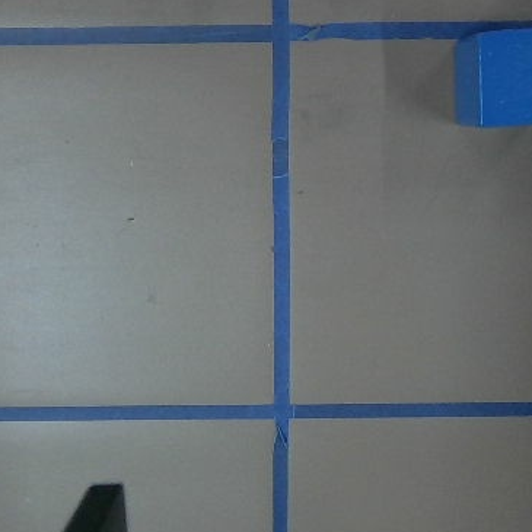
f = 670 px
(1) If the hand keeps moving straight where it points, how far until the fingertips are level with the blue block? [centimeters]
Solution: 20.7
(2) Up or down, in the image from the gripper's camera, to point the fingers at the blue block?
Solution: up
(3) How far across, left or right, is the blue block from the jaws? [centimeters] Positive means right.
Solution: 11.1
